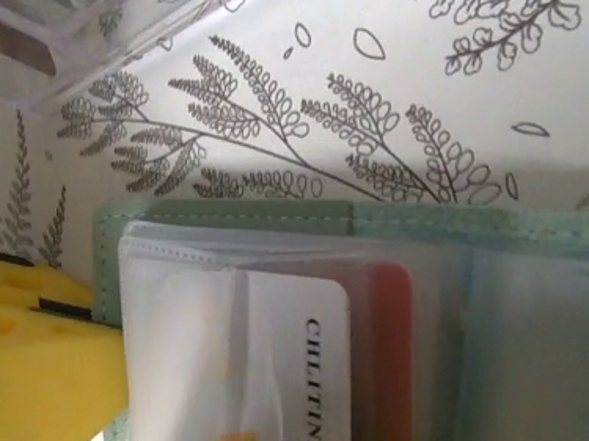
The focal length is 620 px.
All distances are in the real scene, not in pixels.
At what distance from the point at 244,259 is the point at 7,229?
0.347 ft

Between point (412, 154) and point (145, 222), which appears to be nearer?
point (412, 154)

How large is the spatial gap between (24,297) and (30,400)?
2.9 cm

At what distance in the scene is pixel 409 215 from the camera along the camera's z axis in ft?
0.32

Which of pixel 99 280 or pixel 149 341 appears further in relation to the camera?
pixel 99 280

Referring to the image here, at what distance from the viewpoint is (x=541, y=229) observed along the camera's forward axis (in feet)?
0.29

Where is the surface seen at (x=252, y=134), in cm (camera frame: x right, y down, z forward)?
(-0.8, -1.6, 11.7)

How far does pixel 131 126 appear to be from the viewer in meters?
0.14

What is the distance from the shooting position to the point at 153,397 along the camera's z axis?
4.18 inches

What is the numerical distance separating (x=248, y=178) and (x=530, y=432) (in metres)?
0.07

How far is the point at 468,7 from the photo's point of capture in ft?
0.30

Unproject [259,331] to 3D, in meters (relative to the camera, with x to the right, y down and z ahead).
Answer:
(-0.005, 0.016, 0.085)

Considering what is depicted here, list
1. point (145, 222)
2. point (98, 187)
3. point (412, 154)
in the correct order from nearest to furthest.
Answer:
point (412, 154), point (145, 222), point (98, 187)

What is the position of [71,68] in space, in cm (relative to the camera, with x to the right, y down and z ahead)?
(-5.3, -3.6, 14.6)

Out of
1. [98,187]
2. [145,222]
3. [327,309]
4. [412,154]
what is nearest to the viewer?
[327,309]

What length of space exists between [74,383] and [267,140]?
0.06 meters

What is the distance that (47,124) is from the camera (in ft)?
0.51

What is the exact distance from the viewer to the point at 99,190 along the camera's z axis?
0.473ft

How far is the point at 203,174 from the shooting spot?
0.12m

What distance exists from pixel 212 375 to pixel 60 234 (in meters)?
0.08

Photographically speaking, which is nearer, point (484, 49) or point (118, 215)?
point (484, 49)

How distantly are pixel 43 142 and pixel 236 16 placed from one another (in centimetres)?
6.9

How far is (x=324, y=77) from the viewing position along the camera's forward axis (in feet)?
0.35
